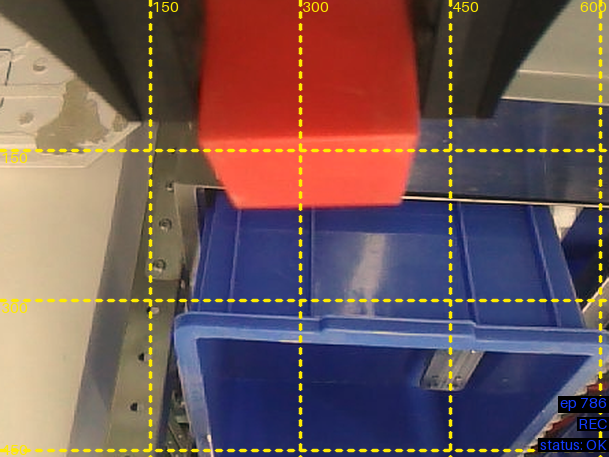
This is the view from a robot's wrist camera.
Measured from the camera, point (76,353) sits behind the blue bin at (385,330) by 228 mm.
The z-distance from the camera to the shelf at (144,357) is 663 mm.
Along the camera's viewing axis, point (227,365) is 875 mm out.
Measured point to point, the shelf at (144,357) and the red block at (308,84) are 602 mm apart.
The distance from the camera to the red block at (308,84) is 102 mm.
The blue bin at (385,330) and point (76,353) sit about 391 mm from each other.
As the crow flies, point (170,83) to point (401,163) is 36 mm.
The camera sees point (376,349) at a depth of 892 mm.
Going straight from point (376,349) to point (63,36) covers 836 mm.
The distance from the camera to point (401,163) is 105 mm.
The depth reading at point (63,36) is 86 mm.
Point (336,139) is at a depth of 97 mm.
